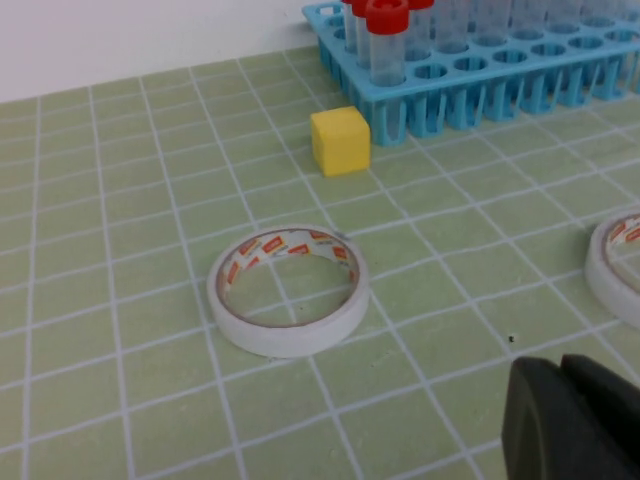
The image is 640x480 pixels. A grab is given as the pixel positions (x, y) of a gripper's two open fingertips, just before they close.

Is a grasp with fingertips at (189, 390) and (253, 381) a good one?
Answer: No

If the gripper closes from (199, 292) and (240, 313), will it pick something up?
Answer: No

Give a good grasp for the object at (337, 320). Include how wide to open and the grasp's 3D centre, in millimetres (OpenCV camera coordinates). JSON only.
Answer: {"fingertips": [[191, 307], [247, 298]], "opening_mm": 32, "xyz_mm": [-58, 32, 346]}

